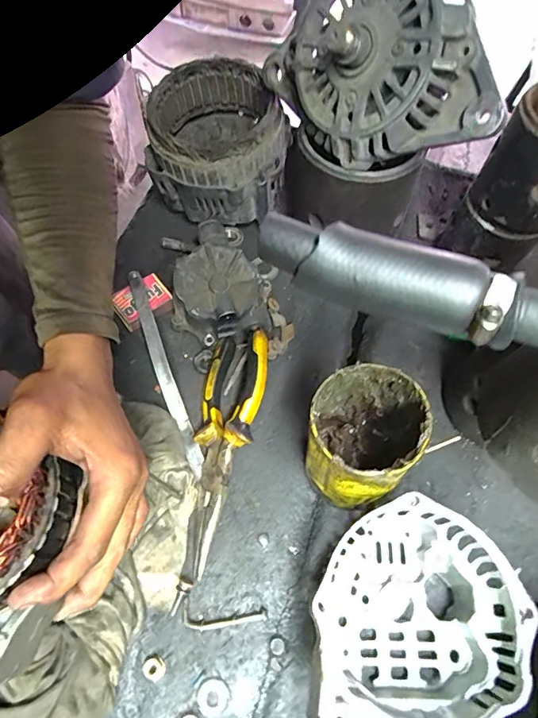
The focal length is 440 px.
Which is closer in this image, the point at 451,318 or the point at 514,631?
the point at 451,318

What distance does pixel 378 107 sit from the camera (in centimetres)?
31.9

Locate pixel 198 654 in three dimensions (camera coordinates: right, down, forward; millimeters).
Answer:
(-49, 206, 310)

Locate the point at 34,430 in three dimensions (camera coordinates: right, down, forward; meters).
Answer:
(-0.126, 0.038, 0.239)

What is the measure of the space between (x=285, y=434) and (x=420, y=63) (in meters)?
0.29

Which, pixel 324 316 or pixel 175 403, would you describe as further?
pixel 324 316

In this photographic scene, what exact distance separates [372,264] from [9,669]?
286 millimetres

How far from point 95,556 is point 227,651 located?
130 mm

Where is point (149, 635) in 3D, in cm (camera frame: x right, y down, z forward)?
(-8.5, 19.5, 31.5)

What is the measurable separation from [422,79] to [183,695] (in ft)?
1.45

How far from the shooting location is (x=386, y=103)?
315 millimetres

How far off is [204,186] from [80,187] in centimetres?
13.1

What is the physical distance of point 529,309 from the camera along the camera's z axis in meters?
0.16

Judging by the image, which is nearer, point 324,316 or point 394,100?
point 394,100

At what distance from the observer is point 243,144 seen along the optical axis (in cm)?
40.2

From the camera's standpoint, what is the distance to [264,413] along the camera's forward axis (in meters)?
0.40

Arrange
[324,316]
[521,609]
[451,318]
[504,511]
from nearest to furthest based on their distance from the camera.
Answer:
[451,318], [521,609], [504,511], [324,316]

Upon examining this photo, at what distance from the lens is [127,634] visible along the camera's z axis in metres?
0.30

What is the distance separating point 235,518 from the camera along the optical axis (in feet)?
1.16

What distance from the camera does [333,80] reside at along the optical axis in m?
0.33

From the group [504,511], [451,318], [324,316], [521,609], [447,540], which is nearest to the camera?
[451,318]

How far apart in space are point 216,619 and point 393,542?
0.466ft

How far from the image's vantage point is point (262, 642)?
1.031 feet
